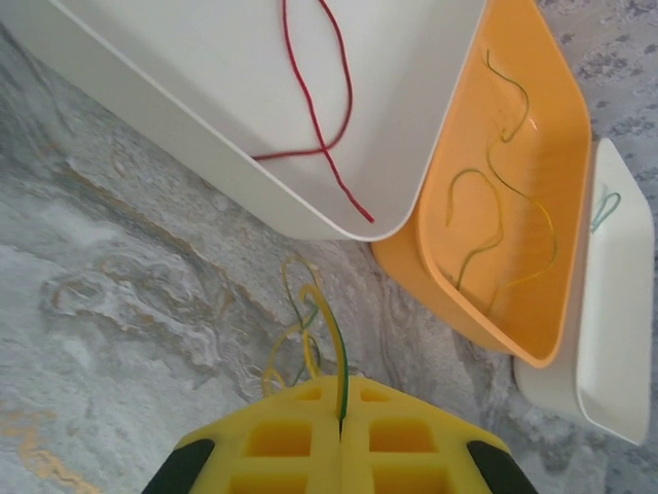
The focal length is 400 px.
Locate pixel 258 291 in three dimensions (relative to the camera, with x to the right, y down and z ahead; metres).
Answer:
(-0.051, 0.030, 0.274)

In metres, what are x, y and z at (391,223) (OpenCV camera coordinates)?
(0.036, -0.015, 0.255)

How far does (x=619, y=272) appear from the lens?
64.6 centimetres

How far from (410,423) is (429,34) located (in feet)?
1.28

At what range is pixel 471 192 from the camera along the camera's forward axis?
1.441 ft

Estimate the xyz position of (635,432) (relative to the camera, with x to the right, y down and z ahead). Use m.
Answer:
(0.402, 0.246, 0.531)

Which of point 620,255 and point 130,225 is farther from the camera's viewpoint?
point 620,255

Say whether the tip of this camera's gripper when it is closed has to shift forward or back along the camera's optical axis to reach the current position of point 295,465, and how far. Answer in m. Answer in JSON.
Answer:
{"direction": "back", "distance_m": 0.035}

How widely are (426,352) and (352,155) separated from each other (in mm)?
195

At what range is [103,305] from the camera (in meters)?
0.21

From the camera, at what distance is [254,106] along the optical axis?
0.913ft

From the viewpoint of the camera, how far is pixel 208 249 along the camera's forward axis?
253 millimetres

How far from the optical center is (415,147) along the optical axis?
11.55 inches

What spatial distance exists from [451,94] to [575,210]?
0.26m

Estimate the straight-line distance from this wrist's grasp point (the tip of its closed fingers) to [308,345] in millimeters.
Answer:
208

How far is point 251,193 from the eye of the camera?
0.746 feet

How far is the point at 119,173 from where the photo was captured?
0.22 meters

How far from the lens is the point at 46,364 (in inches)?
7.74

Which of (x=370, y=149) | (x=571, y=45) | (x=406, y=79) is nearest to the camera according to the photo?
(x=370, y=149)

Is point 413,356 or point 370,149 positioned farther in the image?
point 413,356

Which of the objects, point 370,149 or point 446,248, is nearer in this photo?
point 370,149

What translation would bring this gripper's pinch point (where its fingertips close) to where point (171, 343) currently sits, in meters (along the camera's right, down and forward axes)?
(-0.097, 0.021, 0.142)

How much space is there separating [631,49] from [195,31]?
472 millimetres

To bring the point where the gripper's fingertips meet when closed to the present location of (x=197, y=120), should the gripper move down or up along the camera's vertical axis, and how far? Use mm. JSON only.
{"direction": "up", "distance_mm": 90}

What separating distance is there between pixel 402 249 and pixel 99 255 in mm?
194

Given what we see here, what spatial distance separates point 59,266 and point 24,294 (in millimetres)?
20

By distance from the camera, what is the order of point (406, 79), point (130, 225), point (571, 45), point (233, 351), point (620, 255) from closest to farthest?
point (130, 225), point (233, 351), point (406, 79), point (571, 45), point (620, 255)
